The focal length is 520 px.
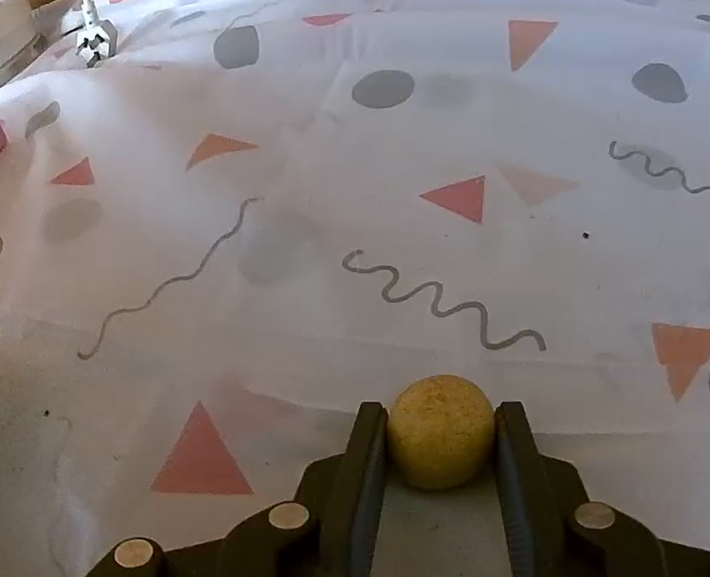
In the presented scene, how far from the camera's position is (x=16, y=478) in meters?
0.124

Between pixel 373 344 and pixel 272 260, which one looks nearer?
pixel 373 344

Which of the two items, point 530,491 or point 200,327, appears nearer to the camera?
point 530,491

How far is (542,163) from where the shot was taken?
0.187 meters

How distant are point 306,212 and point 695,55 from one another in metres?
0.212

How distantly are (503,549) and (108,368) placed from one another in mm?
124

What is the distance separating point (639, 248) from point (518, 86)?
11.1 centimetres

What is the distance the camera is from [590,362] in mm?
129

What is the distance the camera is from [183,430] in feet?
0.432

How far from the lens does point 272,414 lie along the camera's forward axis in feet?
0.436

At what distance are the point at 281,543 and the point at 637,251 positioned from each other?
0.141 m

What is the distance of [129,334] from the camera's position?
15.7 cm

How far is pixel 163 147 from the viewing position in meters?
0.229

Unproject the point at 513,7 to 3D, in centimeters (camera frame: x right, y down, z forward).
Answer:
(9.7, -18.2, 28.6)

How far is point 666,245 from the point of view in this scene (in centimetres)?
15.2

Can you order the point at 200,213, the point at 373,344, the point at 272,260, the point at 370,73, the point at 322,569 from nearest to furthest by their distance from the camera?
the point at 322,569
the point at 373,344
the point at 272,260
the point at 200,213
the point at 370,73

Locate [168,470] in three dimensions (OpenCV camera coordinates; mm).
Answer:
(-50, 47, 124)

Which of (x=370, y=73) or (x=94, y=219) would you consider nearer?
(x=94, y=219)

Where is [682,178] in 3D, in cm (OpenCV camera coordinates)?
(12.9, -4.4, 17.2)

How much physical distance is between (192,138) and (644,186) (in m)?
0.200

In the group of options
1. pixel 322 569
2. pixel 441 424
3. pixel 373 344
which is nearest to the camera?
pixel 322 569

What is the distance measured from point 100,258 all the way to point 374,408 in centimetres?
12.9

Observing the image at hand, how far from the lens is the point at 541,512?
0.253ft
